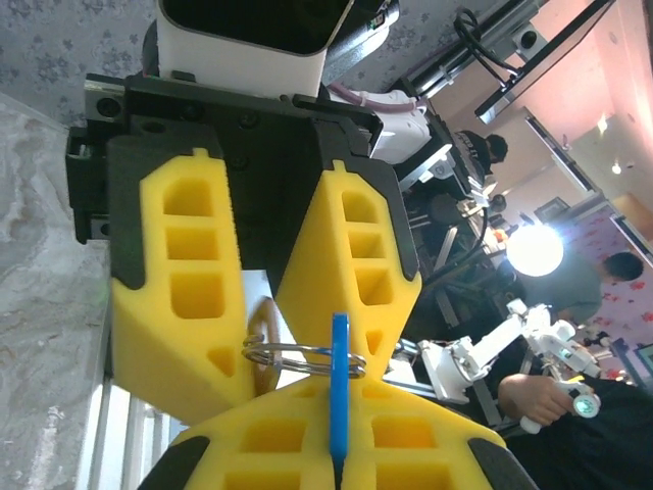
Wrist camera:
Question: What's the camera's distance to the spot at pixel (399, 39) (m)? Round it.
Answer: 0.64 metres

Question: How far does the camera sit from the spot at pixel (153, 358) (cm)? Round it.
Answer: 8 centimetres

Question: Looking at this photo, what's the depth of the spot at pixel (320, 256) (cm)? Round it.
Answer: 11 centimetres

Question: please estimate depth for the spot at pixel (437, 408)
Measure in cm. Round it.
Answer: 7 centimetres

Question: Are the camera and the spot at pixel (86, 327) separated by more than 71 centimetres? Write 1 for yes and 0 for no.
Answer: 0

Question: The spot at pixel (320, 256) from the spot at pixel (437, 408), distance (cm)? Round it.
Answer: 5 centimetres

